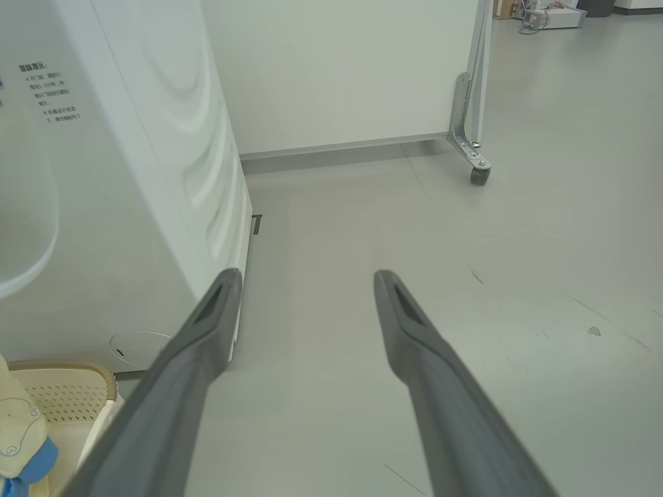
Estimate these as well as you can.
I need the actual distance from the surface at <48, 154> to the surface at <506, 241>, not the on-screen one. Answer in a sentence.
The actual distance between the surface at <48, 154> and the surface at <506, 241> is close to 80.0 cm.
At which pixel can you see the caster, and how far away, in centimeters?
<479, 174>, 92.9 cm
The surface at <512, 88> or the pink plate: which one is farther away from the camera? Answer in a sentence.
The camera can't see the pink plate from here.
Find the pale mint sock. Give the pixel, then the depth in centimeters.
I'd need a view that shows the pale mint sock, and this one doesn't.
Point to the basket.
<81, 386>
